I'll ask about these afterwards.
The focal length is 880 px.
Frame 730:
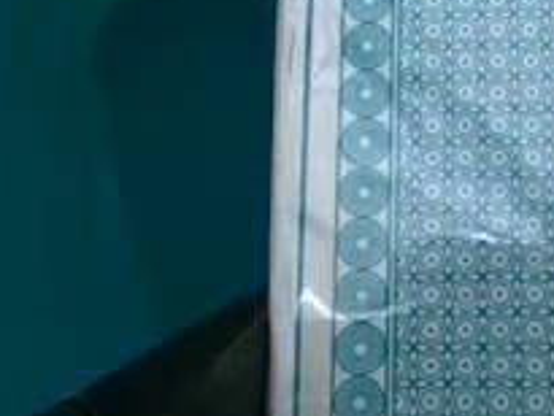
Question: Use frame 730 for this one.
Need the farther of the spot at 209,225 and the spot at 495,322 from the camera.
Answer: The spot at 209,225

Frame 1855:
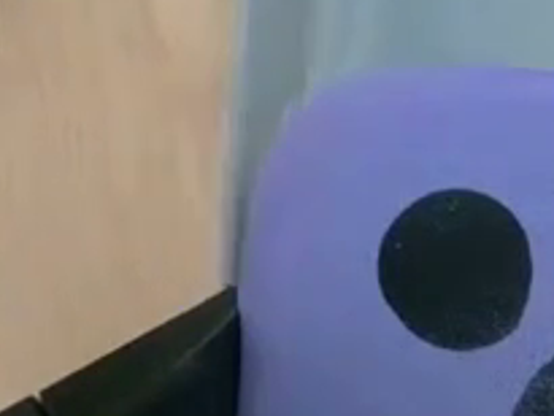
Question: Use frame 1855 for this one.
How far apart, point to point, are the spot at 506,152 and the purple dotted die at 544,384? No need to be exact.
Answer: 3 cm

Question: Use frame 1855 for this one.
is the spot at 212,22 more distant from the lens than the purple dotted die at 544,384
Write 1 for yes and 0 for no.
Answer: 1

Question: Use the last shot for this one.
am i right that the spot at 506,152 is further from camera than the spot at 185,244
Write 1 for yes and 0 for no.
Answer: 0

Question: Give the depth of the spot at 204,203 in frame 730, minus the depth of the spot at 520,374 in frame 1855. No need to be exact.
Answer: 6 cm

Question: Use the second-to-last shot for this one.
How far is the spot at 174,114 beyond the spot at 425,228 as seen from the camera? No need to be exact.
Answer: 6 cm

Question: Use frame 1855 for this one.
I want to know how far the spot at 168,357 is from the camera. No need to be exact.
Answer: 9 cm

